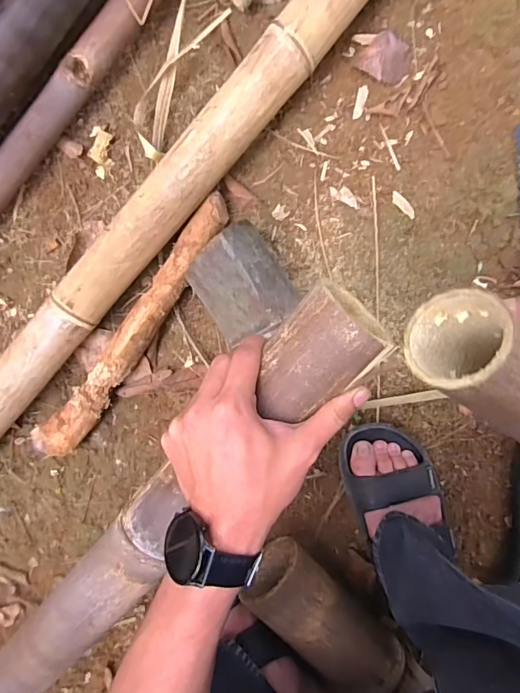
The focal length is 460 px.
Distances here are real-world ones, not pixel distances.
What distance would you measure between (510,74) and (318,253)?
0.301 metres

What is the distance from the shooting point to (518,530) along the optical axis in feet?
1.936

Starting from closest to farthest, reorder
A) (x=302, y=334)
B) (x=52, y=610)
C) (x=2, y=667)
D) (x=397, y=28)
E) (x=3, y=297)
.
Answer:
(x=302, y=334) → (x=52, y=610) → (x=2, y=667) → (x=397, y=28) → (x=3, y=297)

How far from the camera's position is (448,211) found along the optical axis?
1.875ft

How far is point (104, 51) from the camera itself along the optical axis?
0.539m

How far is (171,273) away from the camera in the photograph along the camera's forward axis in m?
0.549

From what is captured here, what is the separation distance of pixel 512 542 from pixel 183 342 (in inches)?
19.82

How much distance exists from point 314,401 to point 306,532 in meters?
0.360

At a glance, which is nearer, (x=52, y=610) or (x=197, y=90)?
(x=52, y=610)

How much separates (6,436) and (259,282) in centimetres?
41.6

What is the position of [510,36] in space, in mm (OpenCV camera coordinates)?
(291, -359, 553)

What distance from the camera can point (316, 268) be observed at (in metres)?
0.590

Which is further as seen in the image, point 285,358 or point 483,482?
point 483,482

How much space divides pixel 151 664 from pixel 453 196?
561mm

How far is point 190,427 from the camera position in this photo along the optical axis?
0.959 ft

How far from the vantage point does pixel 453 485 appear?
603 mm

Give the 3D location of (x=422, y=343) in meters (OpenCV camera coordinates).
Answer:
(0.104, -0.002, 0.299)

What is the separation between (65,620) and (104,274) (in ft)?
1.172

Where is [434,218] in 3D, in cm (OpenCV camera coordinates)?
(21.3, -15.5, 57.2)

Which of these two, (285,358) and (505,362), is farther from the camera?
(285,358)

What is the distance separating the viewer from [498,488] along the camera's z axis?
603mm

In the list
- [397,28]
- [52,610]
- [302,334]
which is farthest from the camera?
[397,28]

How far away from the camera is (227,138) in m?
0.515
